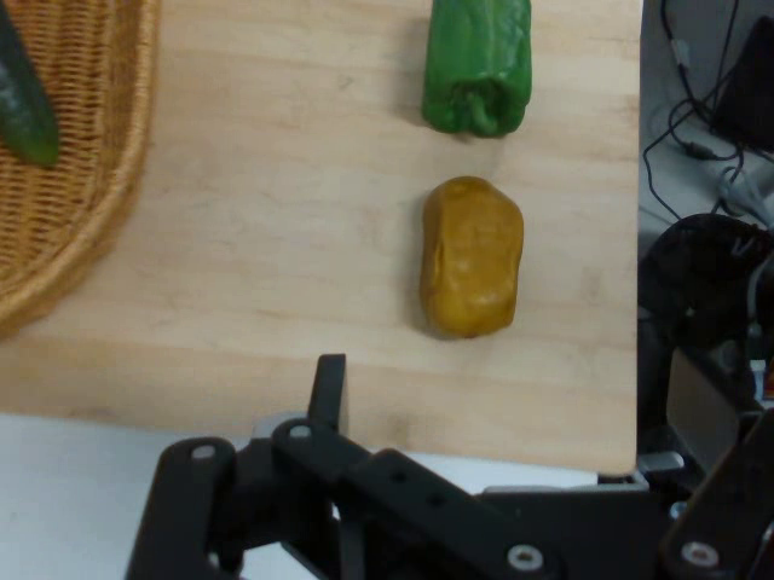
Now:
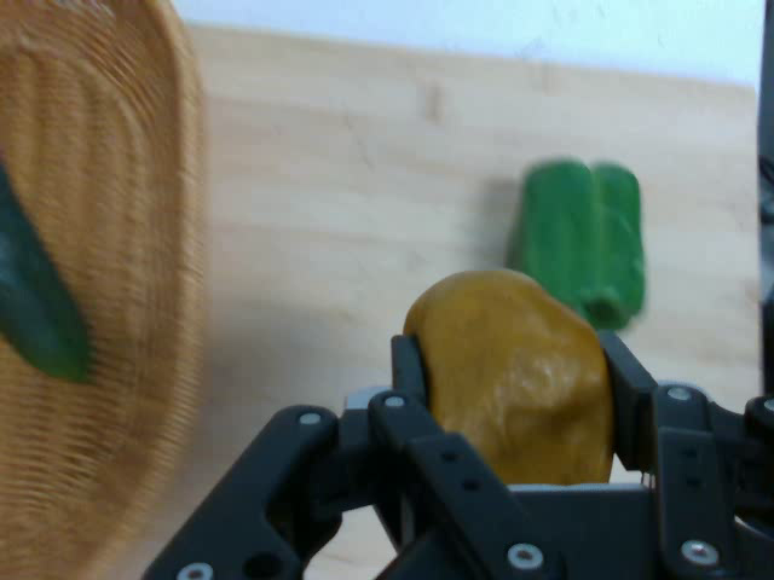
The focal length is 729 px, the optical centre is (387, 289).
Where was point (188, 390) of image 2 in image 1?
[138, 142]
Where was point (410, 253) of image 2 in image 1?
[340, 73]
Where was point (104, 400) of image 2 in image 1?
[68, 184]
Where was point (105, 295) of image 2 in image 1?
[71, 100]
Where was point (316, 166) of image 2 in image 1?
[259, 2]
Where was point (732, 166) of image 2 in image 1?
[619, 9]
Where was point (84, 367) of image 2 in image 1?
[51, 154]
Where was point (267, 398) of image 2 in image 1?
[212, 186]
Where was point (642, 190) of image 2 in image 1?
[542, 27]
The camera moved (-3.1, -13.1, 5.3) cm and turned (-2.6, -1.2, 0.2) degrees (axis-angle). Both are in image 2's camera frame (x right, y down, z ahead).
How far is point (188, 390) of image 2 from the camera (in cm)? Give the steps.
Match in image 1: (138, 142)
Lens distortion: small
Without the rotation = (138, 142) rotated by (2.6, 1.2, -0.2) degrees = (152, 109)
Disparity in y = 109 − 390 = -281 px
Pixels from centre = 109 − 289 = -180 px
Depth = (focal length × move down − pixels from centre × move ahead) ÷ disparity = (729 × (-13.1) − (-180) × 5.3) ÷ (-281) = (-9549.9 − (-954)) ÷ (-281) = -8595.9 ÷ (-281) = 30.6 cm
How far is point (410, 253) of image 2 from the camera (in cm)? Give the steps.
Match in image 1: (340, 73)
Lens distortion: small
Without the rotation = (340, 73) rotated by (2.6, 1.2, -0.2) degrees = (354, 37)
Disparity in y = 37 − 253 = -216 px
Pixels from centre = 37 − 289 = -252 px
Depth = (focal length × move down − pixels from centre × move ahead) ÷ disparity = (729 × (-13.1) − (-252) × 5.3) ÷ (-216) = (-9549.9 − (-1335.6)) ÷ (-216) = -8214.3 ÷ (-216) = 38.0 cm
